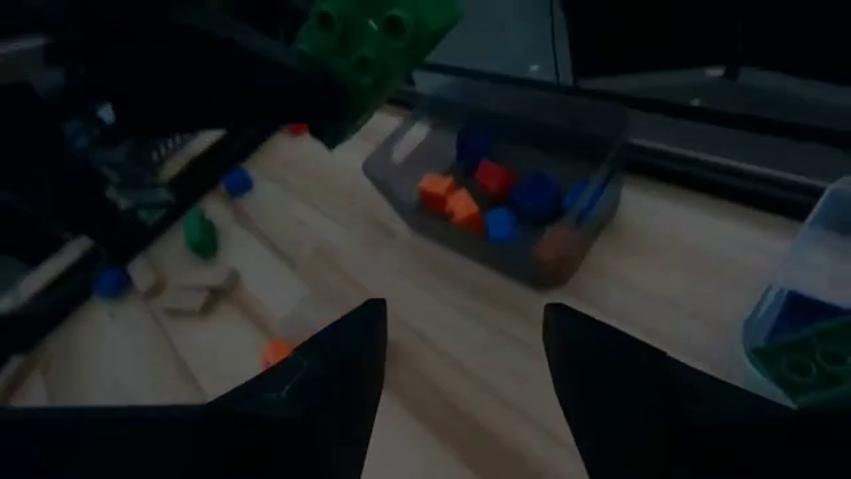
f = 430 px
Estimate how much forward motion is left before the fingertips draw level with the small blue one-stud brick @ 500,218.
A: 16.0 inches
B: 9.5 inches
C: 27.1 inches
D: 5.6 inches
B
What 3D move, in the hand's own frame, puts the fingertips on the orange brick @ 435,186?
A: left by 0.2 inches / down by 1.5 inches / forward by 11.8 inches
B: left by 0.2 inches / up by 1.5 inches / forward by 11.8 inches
A
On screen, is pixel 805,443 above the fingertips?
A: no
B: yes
A
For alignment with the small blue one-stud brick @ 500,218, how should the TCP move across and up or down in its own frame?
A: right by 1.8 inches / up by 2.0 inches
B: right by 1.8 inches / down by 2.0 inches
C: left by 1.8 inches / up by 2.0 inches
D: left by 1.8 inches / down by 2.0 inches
B
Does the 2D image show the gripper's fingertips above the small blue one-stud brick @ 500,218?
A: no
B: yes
A
